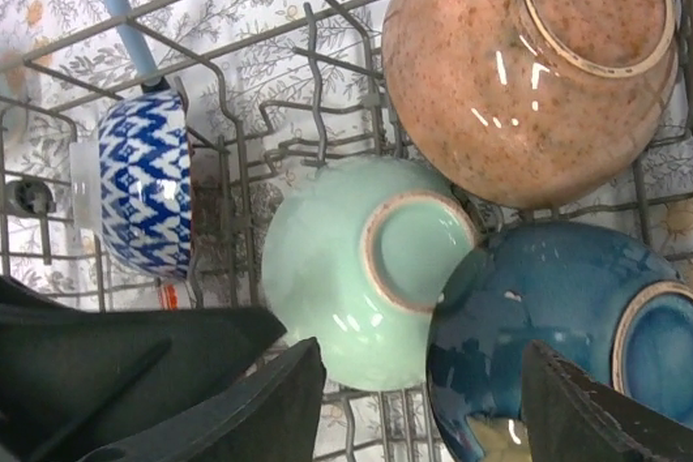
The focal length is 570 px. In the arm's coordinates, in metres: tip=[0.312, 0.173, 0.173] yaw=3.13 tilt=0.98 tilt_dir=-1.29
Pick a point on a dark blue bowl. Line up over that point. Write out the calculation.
Dark blue bowl: pixel (556, 329)
Spot straight below the gripper: (484, 340)
Gap right in the picture ≈ 0.026 m
Gap up in the picture ≈ 0.004 m
Picture right, in the arm's axes = (cos(yaw), sin(yaw)) = (cos(3.13), sin(3.13)) = (-1.000, 0.012)
Picture up, in the arm's axes = (-sin(yaw), cos(yaw)) = (-0.012, -1.000)
Move = gap right · picture right + gap up · picture up = 0.026 · (-1.000, 0.012) + 0.004 · (-0.012, -1.000) = (-0.026, -0.004) m
Target = tip + move = (0.312, 0.173) + (-0.026, -0.004) = (0.286, 0.169) m
Distance to move = √((-0.026)² + (-0.004)²) = 0.026 m
Lined up before moving (within 0.02 m)? 0.026 ≥ 0.02, so no
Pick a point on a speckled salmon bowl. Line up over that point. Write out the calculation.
Speckled salmon bowl: pixel (517, 81)
Spot straight below the gripper: (484, 340)
Gap right in the picture ≈ 0.014 m
Gap up in the picture ≈ 0.091 m
Picture right, in the arm's axes = (cos(yaw), sin(yaw)) = (cos(3.13), sin(3.13)) = (-1.000, 0.012)
Picture up, in the arm's axes = (-sin(yaw), cos(yaw)) = (-0.012, -1.000)
Move = gap right · picture right + gap up · picture up = 0.014 · (-1.000, 0.012) + 0.091 · (-0.012, -1.000) = (-0.015, -0.091) m
Target = tip + move = (0.312, 0.173) + (-0.015, -0.091) = (0.297, 0.082) m
Distance to move = √((-0.015)² + (-0.091)²) = 0.092 m
Lined up before moving (within 0.02 m)? 0.092 ≥ 0.02, so no
